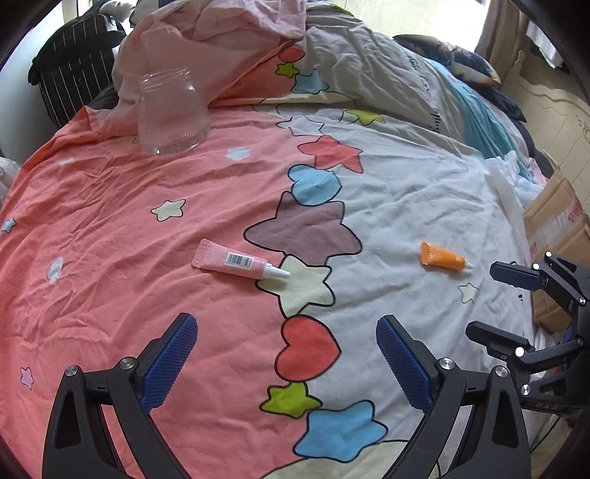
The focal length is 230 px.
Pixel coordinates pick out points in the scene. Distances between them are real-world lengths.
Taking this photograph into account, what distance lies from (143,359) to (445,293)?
0.771 feet

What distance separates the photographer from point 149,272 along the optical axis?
15.8 centimetres

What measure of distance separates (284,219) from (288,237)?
0.059 ft

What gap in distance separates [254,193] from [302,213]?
0.048 meters

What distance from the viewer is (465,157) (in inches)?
12.99

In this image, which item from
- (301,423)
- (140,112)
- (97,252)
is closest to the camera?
(301,423)

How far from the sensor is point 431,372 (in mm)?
61

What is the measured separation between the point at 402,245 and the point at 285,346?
143mm

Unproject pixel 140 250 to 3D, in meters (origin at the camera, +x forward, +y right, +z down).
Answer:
(0.166, -0.125, -0.002)

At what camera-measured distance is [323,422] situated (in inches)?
4.90

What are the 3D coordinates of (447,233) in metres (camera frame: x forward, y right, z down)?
(0.214, 0.187, -0.022)

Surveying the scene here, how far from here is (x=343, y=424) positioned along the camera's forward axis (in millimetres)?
124

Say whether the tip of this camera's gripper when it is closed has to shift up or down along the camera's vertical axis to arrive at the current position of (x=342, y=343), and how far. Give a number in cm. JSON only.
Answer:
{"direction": "down", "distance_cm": 3.1}

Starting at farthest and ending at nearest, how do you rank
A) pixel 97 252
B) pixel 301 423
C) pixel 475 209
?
pixel 475 209 → pixel 97 252 → pixel 301 423

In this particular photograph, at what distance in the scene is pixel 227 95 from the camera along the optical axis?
28.5 cm

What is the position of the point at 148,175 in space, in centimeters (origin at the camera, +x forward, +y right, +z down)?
(20.6, -15.1, -8.5)

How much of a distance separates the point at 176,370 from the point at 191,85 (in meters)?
0.273

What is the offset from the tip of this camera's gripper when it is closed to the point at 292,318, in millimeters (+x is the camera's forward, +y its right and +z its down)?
(27, 5, 12)

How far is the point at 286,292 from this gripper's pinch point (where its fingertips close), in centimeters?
3.7

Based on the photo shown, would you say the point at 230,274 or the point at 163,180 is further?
the point at 163,180

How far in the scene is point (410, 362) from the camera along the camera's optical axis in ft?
0.234

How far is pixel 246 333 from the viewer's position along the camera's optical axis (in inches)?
5.87

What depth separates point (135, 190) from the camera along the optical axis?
0.197 m

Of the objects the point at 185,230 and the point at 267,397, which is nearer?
the point at 267,397

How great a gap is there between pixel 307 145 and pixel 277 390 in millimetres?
258

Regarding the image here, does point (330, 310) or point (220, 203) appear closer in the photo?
point (330, 310)

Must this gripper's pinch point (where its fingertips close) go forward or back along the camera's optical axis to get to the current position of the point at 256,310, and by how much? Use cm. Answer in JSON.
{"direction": "forward", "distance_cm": 2.8}
